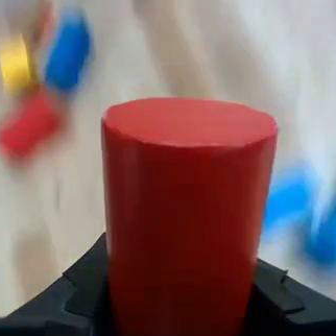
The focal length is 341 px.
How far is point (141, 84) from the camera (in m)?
0.309
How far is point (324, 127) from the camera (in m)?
0.256
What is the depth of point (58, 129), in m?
0.315
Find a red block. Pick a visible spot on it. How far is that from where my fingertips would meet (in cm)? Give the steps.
Where the fingertips would meet: pixel (165, 246), depth ≈ 10.9 cm
Red block: pixel (188, 226), depth ≈ 5.6 cm
Ahead = object depth − fingertip depth = 5.6 − 10.9 = -5.3 cm
Right of the fingertips ≈ -0.1 cm
Down from the fingertips ≈ -1.2 cm
Distance = √(ahead² + right² + down²) = √((-5.3)² + (-0.1)² + (-1.2)²) = 5.4 cm
